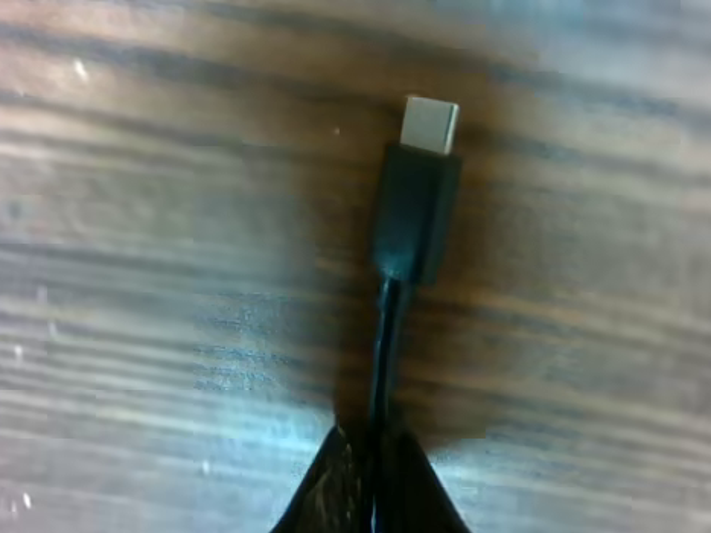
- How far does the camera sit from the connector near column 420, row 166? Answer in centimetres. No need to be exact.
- 7 centimetres
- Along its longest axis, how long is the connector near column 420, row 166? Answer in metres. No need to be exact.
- 0.03 metres
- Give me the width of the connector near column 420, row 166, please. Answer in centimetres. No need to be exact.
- 1 centimetre
